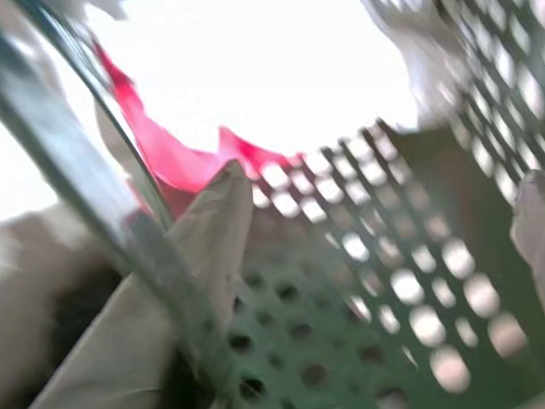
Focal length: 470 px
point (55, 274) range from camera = 47.3 centimetres
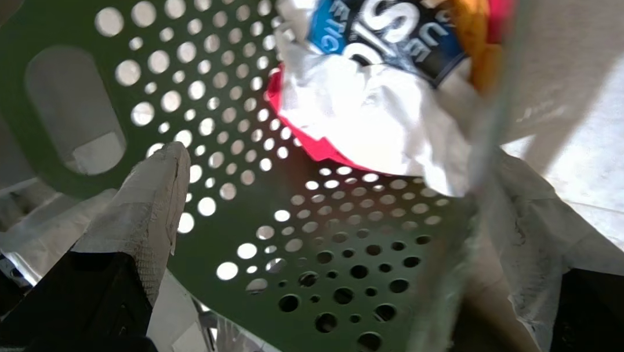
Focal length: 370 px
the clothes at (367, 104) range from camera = 35.5 centimetres
